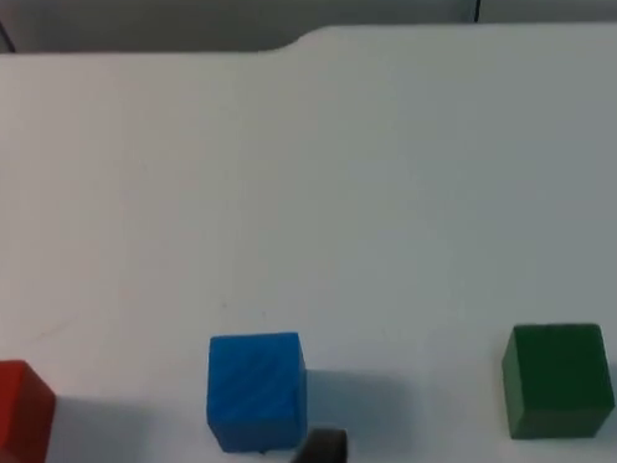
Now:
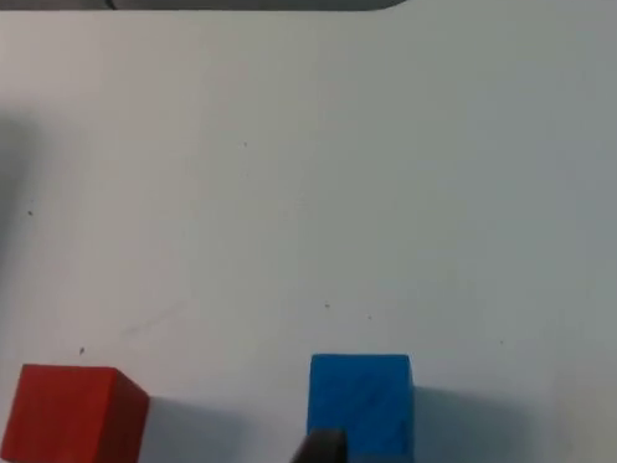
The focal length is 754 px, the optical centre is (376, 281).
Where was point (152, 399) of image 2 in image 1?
[58, 397]
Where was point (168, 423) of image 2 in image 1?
[74, 419]
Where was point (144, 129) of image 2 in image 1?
[46, 157]
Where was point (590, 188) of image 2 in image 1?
[453, 195]
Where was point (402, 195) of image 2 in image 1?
[291, 207]
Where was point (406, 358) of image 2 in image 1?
[296, 335]
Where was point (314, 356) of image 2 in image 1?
[213, 339]
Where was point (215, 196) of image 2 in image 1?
[116, 214]
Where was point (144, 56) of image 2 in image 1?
[45, 92]
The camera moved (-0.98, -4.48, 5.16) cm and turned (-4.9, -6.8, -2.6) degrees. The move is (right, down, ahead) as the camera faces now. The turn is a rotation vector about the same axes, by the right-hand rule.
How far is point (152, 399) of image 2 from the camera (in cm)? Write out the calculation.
In image 1: (58, 397)
Lens distortion: small
Without the rotation = (58, 397) rotated by (4.9, 6.8, 2.6) degrees = (158, 316)
Parallax in y = 316 - 399 = -83 px
Pixels from centre = 316 - 281 = 35 px
Depth = (focal length · move down - pixels from centre · move ahead) / parallax = (754 · (-4.48) - 35 · 5.16) / (-83) = (-3377.92 - 180.6) / (-83) = -3558.52 / (-83) = 42.9 cm
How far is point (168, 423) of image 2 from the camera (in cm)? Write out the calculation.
In image 1: (74, 419)
Lens distortion: small
Without the rotation = (74, 419) rotated by (4.9, 6.8, 2.6) degrees = (172, 338)
Parallax in y = 338 - 423 = -85 px
Pixels from centre = 338 - 281 = 57 px
Depth = (focal length · move down - pixels from centre · move ahead) / parallax = (754 · (-4.48) - 57 · 5.16) / (-85) = (-3377.92 - 294.12) / (-85) = -3672.04 / (-85) = 43.2 cm
